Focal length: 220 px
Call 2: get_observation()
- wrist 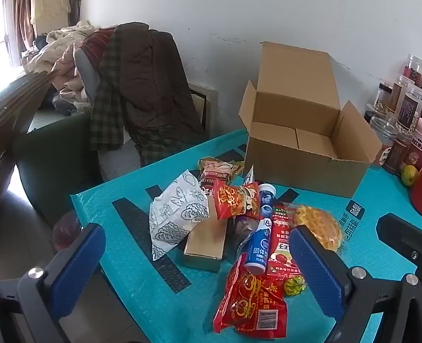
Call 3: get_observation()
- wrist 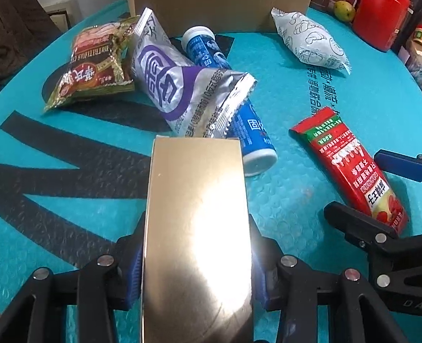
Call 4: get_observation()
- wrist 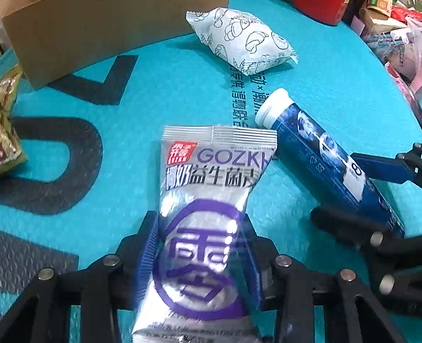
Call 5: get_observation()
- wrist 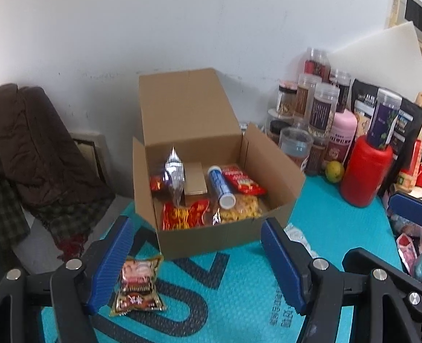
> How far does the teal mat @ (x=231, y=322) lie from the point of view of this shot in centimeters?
27 cm.
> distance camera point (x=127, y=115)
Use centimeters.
79 cm.
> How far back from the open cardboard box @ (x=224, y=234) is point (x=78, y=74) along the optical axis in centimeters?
40 cm.
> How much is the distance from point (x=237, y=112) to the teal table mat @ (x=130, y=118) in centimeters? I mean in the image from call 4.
8 cm.
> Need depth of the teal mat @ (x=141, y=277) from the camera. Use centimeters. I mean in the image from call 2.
24 cm.
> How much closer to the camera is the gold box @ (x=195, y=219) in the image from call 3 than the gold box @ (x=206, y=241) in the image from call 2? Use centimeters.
17 cm.
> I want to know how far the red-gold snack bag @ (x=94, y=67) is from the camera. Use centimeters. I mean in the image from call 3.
14 cm.
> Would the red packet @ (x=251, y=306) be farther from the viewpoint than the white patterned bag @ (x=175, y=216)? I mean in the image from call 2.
Nope.
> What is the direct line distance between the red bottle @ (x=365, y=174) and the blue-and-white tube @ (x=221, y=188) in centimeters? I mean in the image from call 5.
32 cm.
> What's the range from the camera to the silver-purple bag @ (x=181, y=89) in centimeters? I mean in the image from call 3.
12 cm.
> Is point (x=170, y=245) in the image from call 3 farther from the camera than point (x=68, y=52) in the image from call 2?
Nope.
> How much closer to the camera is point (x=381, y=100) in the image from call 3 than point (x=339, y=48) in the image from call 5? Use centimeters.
26 cm.
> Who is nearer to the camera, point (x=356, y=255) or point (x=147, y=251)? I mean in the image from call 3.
Point (x=147, y=251).
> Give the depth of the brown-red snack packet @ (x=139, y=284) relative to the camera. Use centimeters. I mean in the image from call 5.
27 cm.
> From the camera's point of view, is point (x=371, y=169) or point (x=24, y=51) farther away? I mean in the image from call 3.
Point (x=24, y=51).
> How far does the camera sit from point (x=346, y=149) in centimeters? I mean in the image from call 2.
44 cm.
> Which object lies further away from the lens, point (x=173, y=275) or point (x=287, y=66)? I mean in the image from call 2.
Point (x=287, y=66).
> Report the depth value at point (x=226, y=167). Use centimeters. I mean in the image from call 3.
10 cm.
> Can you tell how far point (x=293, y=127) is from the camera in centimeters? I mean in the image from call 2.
56 cm.
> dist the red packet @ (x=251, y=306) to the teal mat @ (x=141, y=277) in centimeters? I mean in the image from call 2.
13 cm.
